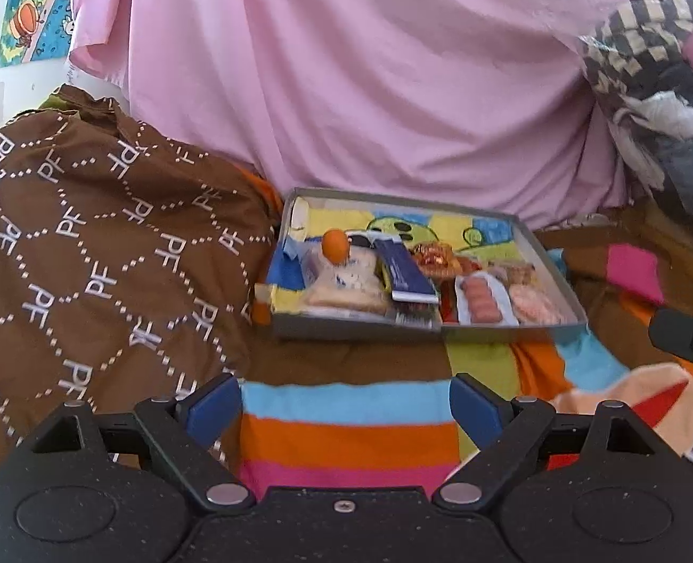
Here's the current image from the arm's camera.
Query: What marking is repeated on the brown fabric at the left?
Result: White PF letters and dots
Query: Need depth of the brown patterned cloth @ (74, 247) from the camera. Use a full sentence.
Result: The distance from the camera to the brown patterned cloth @ (74, 247) is 0.303 m.
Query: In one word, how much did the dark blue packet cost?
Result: Unknown
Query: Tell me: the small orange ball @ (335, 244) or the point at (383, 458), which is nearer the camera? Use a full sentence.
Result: Comparing the small orange ball @ (335, 244) and the point at (383, 458), the smaller distance from the camera belongs to the point at (383, 458).
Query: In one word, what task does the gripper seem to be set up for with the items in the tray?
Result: Picking
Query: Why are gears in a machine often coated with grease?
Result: Grease reduces friction and wear between the gear teeth.
